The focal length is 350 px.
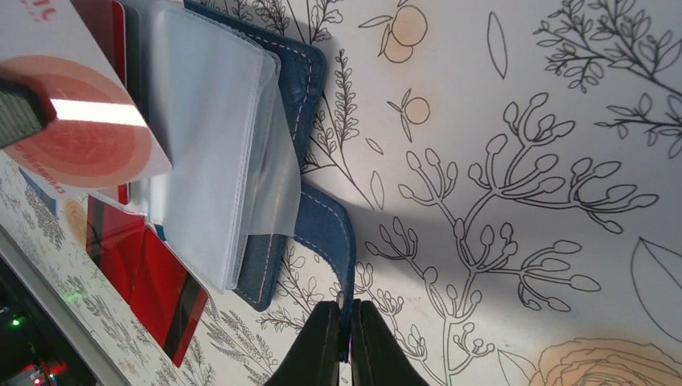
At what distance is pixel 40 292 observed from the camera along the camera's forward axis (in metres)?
0.33

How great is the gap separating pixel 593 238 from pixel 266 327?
12.8 centimetres

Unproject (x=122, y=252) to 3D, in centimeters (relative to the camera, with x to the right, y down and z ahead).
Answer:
(-13.4, 3.5, 20.9)

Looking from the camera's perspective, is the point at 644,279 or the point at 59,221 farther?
the point at 59,221

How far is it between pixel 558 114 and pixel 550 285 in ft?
0.14

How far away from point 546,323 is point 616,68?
6.1 centimetres

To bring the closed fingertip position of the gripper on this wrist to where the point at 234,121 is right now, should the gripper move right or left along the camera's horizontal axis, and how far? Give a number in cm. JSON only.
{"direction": "left", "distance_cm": 3.5}

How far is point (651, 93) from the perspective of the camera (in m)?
0.07

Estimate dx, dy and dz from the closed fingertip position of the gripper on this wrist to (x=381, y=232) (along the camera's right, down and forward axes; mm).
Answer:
(10, -23, 11)

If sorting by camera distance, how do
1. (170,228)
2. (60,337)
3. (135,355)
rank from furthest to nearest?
(60,337), (135,355), (170,228)

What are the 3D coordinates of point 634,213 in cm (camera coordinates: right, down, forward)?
(6.1, 0.4, 7.2)

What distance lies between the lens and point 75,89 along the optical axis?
119 millimetres

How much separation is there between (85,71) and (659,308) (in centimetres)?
17.4

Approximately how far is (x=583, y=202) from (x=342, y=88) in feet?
0.22

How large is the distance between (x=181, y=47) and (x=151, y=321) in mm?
180

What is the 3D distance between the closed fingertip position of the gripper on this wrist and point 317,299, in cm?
3.7

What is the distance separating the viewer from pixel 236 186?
113 mm

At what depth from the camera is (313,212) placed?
11.3 cm

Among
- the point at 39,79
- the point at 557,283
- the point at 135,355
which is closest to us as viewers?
the point at 557,283

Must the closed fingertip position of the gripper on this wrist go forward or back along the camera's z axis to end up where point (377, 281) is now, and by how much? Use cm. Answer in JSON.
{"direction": "forward", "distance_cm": 1.7}

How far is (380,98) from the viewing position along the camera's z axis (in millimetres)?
94

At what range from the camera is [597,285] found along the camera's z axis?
0.08 metres

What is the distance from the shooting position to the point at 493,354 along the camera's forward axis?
3.87 inches

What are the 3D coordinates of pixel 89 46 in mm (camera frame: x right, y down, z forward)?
(-83, -49, 112)

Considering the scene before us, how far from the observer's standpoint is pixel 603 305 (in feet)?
0.26

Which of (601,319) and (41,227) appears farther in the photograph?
(41,227)
